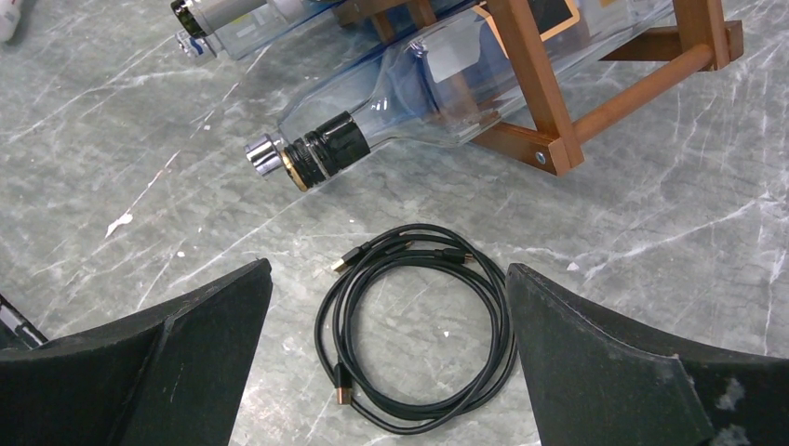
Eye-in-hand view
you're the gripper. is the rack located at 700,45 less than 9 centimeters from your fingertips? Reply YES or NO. NO
